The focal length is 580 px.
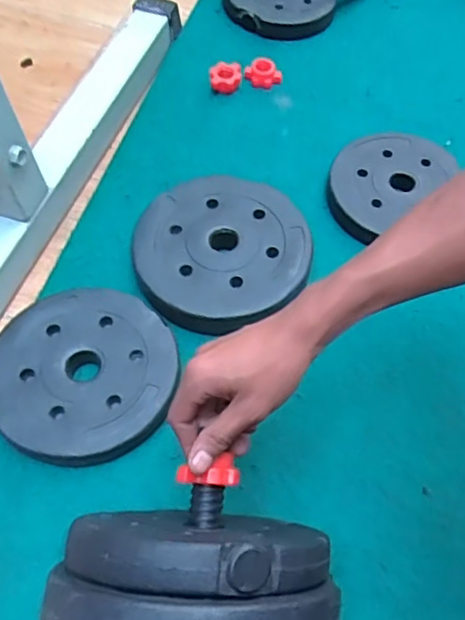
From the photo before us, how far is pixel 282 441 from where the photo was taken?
1.813 feet

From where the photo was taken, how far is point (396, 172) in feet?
2.257

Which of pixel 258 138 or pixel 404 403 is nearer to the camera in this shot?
pixel 404 403

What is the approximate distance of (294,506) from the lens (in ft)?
1.711

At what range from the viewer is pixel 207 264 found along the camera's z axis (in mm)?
613

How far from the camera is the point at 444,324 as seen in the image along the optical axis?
0.625 meters

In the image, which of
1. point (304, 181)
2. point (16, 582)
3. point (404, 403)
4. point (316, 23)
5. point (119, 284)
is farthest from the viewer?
point (316, 23)

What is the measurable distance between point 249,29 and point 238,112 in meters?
0.157

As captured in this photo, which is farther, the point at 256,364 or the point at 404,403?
the point at 404,403

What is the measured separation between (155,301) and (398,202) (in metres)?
0.306

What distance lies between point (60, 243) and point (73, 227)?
0.081 feet

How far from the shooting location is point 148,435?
544 mm

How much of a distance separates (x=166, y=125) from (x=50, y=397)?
38.0 cm

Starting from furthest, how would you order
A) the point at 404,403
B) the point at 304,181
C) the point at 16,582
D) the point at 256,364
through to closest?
1. the point at 304,181
2. the point at 404,403
3. the point at 16,582
4. the point at 256,364

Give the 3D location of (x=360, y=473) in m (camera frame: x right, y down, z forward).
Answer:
(0.123, 0.156, 0.538)

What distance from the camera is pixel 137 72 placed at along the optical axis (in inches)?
31.24

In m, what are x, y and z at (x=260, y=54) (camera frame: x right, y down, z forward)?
(0.041, -0.357, 0.804)

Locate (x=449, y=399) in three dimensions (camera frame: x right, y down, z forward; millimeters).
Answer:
(227, 93, 578)

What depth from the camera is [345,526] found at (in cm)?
51.2

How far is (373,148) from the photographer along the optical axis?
70.6 cm

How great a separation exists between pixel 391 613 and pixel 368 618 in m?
0.021

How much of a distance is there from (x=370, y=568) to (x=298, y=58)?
66.0cm

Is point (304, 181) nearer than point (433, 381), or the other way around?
point (433, 381)
